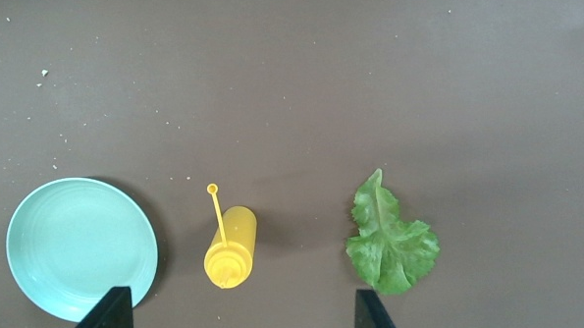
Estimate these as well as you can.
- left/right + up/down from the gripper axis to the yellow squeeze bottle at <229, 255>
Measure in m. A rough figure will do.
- It's 0.03 m left and 0.05 m down.
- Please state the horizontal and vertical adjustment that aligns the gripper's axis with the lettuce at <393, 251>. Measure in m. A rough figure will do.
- Go 0.17 m right and 0.10 m down.
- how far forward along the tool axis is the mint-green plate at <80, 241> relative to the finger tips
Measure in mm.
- Still 340 mm.
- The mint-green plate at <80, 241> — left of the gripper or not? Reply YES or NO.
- YES
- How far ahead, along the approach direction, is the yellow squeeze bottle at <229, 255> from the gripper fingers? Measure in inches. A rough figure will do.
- Roughly 8 in ahead of the tips.
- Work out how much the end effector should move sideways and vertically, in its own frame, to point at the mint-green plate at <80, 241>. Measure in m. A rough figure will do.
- You'd move 0.24 m left and 0.09 m down.
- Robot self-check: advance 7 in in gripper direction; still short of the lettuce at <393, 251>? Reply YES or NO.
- YES
